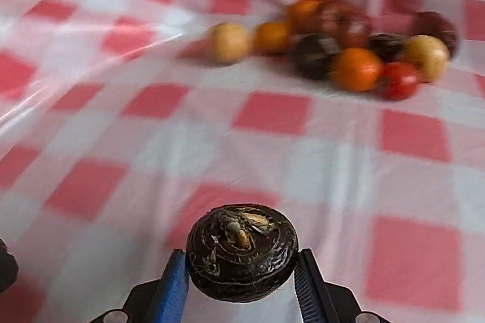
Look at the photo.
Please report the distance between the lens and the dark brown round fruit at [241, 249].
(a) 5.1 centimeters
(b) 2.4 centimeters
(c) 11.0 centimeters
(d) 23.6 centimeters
(c)
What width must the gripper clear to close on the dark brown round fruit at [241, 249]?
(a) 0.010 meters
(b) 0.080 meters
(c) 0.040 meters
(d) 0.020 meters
(c)
